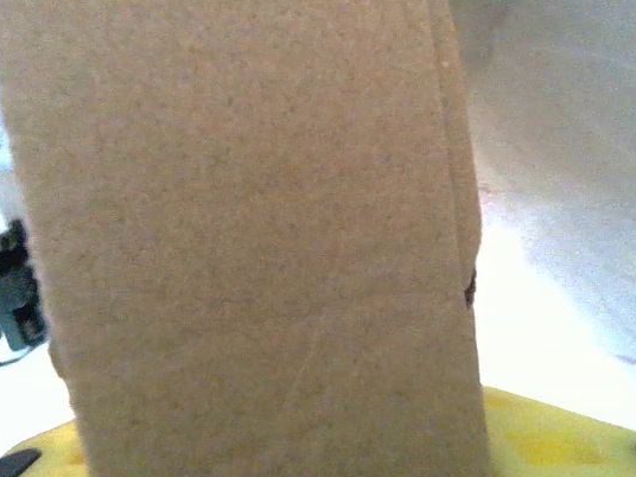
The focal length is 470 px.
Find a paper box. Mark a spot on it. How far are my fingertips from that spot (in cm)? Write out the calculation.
Where the fingertips would meet: pixel (337, 398), depth ~ 9.3 cm
Paper box: pixel (241, 233), depth ~ 5.2 cm
Ahead = object depth - fingertip depth = 5.2 - 9.3 = -4.1 cm
Right of the fingertips ~ -1.1 cm
Down from the fingertips ~ -3.4 cm
Straight-line distance = sqrt(ahead**2 + right**2 + down**2) = sqrt((-4.1)**2 + (-1.1)**2 + (-3.4)**2) = 5.4 cm
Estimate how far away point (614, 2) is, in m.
0.064
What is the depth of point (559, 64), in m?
0.078
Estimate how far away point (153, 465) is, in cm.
5.2
